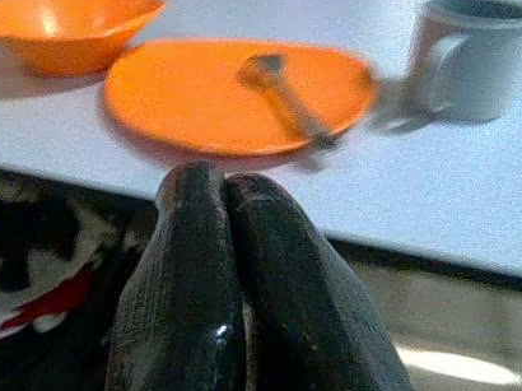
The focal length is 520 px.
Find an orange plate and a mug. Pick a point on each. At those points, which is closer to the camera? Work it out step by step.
Orange plate: at (206, 111), depth ≈ 40.7 cm
Mug: at (470, 43), depth ≈ 35.9 cm
Comparison: 35.9 < 40.7
Closer: mug
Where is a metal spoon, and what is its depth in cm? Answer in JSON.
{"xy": [260, 70], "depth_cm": 44.1}
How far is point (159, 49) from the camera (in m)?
0.501
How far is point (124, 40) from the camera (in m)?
0.466
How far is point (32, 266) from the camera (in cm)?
90.2
